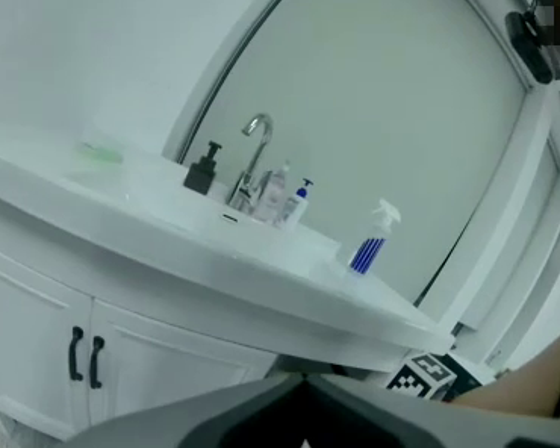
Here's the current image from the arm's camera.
Estimate how far from the lens the blue-and-white spray bottle is. Report lengths in cm.
=> 66.2
At which pixel can you see the black pump bottle, and how far away, in cm?
=> (200, 170), 60.4cm
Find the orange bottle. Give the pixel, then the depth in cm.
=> not visible
